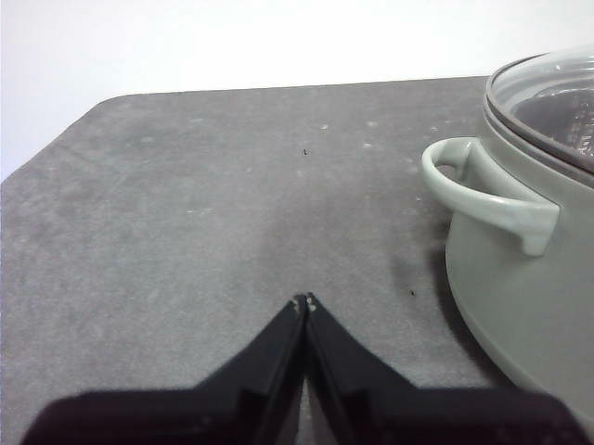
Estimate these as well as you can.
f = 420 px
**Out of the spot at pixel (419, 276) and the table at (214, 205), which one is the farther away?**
the table at (214, 205)

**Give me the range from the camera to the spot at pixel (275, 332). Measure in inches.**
4.0 inches

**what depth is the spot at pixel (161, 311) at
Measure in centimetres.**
29.6 centimetres

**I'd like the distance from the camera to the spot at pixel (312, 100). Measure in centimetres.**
67.2 centimetres

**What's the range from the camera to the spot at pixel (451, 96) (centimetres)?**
65.2 centimetres

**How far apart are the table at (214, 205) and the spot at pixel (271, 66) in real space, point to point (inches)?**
15.9 inches

